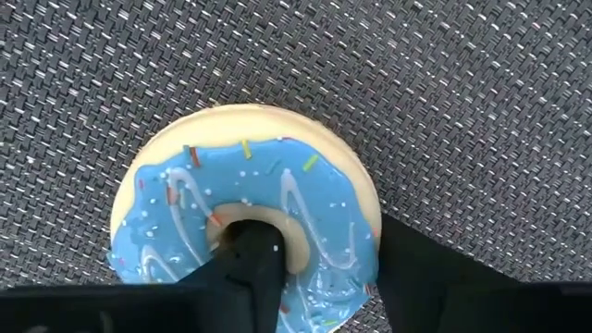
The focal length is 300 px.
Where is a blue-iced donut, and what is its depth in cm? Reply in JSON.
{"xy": [243, 162], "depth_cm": 8.1}
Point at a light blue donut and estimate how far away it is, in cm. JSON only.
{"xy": [284, 179], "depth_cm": 8.2}
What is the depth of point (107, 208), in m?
0.113
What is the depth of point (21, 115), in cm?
10.2
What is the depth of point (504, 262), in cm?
11.9
